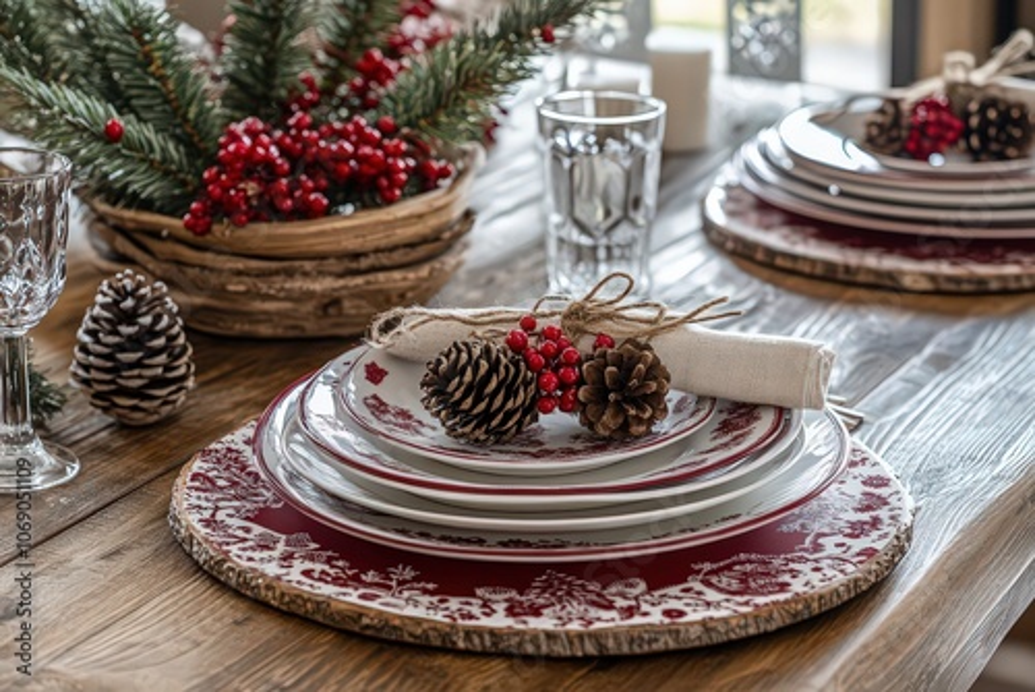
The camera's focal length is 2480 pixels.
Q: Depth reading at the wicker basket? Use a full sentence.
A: Measured from the camera, the wicker basket is 1.41 m away.
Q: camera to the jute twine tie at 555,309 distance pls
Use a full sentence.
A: The picture puts the jute twine tie at 555,309 at a depth of 1.28 m.
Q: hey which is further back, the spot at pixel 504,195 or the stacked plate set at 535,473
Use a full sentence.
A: For the spot at pixel 504,195 versus the stacked plate set at 535,473, the deeper object is the spot at pixel 504,195.
